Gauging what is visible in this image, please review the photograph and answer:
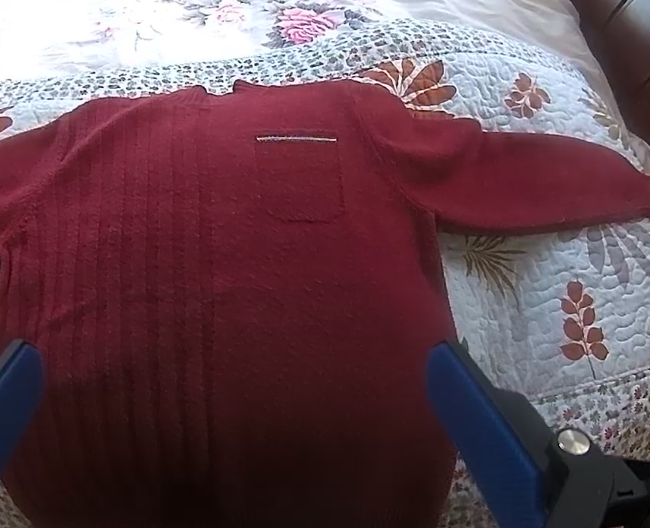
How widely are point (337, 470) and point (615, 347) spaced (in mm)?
350

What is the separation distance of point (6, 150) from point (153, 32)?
57.4 centimetres

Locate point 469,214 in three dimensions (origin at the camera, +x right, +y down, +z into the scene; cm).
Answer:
(17.2, -5.5, 53.0)

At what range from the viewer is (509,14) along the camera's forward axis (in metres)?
0.908

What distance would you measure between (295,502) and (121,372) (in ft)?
0.663

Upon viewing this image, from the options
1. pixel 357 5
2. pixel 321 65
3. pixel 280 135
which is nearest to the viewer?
pixel 280 135

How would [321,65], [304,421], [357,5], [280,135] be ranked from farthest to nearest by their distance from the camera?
1. [357,5]
2. [321,65]
3. [280,135]
4. [304,421]

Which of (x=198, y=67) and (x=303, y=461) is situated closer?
(x=303, y=461)

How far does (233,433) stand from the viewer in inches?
14.45

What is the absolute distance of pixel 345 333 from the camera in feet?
1.337

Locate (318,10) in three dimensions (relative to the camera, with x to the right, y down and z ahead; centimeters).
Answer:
(0.3, -55.0, 90.8)

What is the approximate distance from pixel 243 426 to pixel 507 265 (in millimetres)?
370

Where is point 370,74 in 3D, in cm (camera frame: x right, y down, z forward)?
(6.8, -24.9, 58.3)

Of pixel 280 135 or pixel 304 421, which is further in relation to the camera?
pixel 280 135

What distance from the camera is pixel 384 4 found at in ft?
3.045

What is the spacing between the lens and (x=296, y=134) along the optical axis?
47.7cm

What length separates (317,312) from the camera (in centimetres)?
40.7

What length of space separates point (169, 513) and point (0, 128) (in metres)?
0.493

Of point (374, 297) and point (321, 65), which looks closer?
point (374, 297)

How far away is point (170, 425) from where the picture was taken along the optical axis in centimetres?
35.5

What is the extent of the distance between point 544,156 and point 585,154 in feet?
0.231

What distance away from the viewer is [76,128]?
45.6cm

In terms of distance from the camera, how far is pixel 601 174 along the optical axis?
1.811 ft
